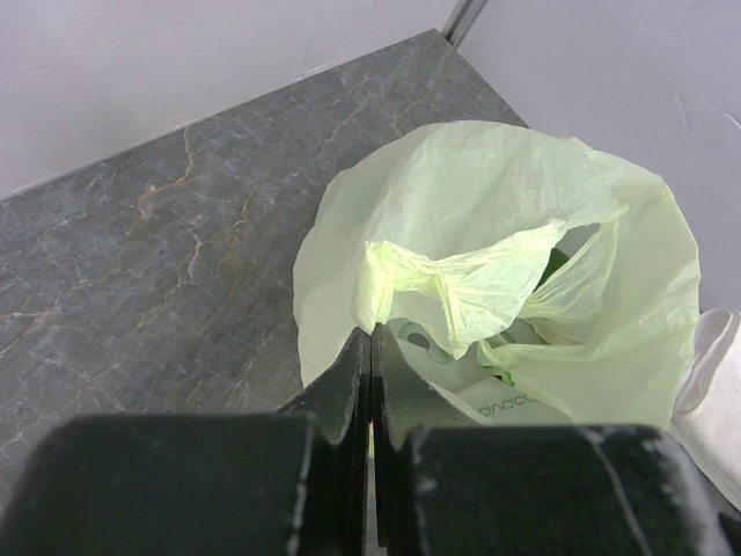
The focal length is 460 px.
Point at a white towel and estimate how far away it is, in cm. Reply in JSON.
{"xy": [706, 422], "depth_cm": 48.9}
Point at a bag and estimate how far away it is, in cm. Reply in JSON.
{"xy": [536, 196], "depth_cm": 28.2}
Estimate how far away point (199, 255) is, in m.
0.390
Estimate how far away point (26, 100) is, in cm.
30.3
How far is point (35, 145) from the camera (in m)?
0.335
